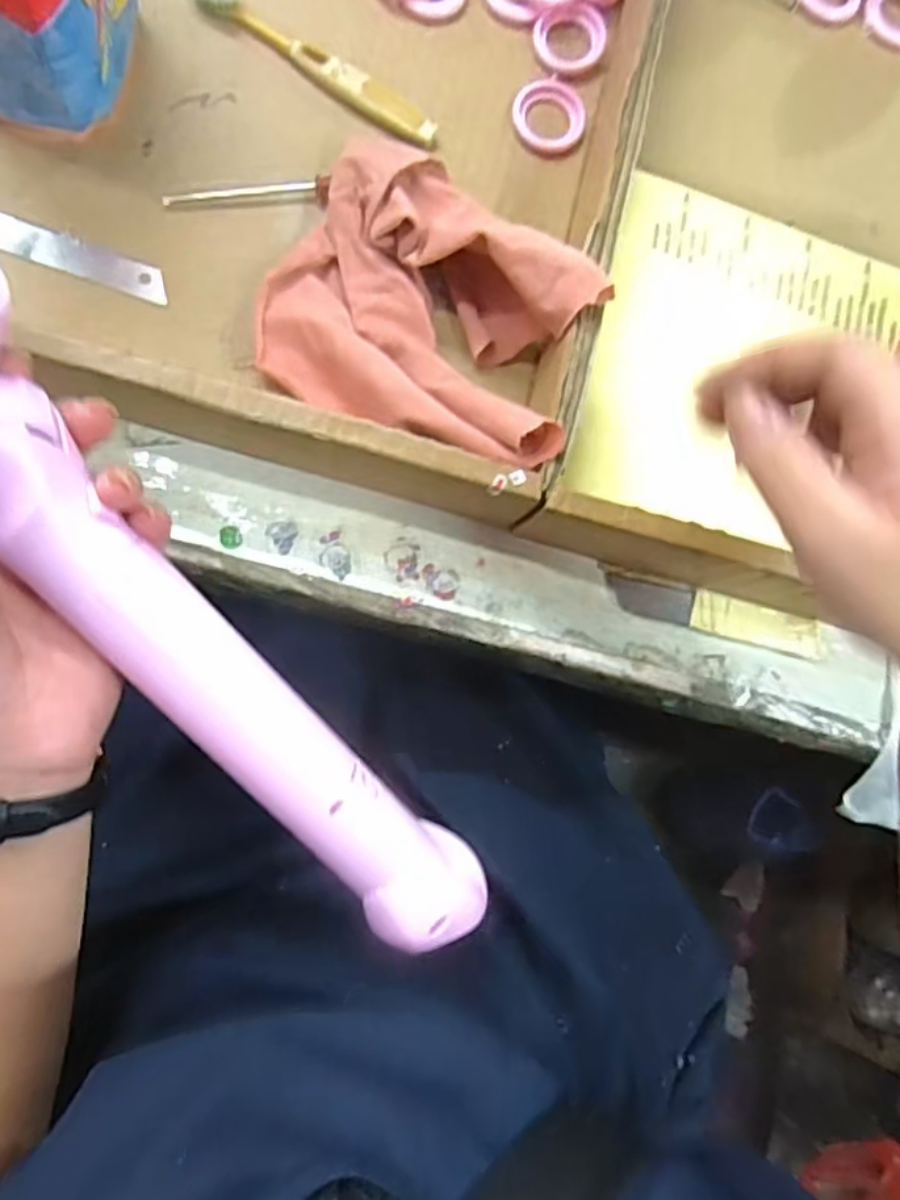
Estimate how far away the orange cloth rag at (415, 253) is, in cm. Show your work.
Edge pixels: (255, 330), (563, 429)
Real size ≈ 14.5 cm
Size in the image = √((563 - 255)² + (429 - 330)²) = 324 px
Focal length ≈ 780 px
Depth = focal length × real size / size in the image = 780 × 14.5 / 324 = 34.9 cm
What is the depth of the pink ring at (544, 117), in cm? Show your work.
Edge pixels: (549, 76), (549, 157)
Real size ≈ 4.1 cm
Size in the image = 157 - 76 = 81 px
Depth = focal length × real size / size in the image = 780 × 4.1 / 81 = 39.5 cm
